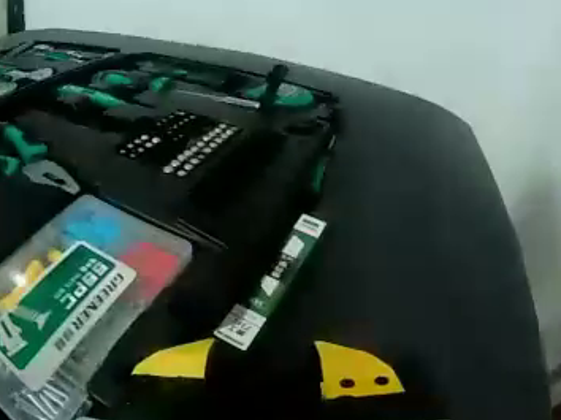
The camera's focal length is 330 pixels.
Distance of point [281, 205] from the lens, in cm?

18.3 cm

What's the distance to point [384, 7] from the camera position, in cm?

45.6 cm

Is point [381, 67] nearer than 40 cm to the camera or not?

no

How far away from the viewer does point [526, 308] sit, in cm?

18.0 cm

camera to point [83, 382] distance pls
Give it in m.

0.088 m

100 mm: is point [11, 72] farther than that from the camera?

yes

